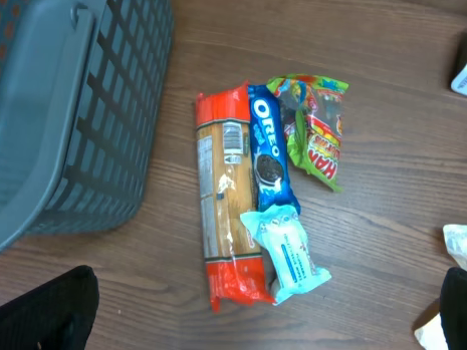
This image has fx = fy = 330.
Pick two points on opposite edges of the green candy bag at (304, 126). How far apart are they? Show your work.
Real size ≈ 13.5 cm
Edges: (302, 167), (308, 75)
Size in the image = √((308 − 302)² + (167 − 75)²) = 92 px
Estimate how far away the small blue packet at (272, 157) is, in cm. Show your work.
Real size ≈ 17.3 cm
Edges: (263, 86), (278, 205)
Size in the image = √((278 − 263)² + (205 − 86)²) = 120 px
Depth = focal length × real size / size in the image = 330 × 17.3 / 120 = 47.6 cm
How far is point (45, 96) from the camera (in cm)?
49.7
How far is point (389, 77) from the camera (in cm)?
51.7
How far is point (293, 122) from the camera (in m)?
0.47
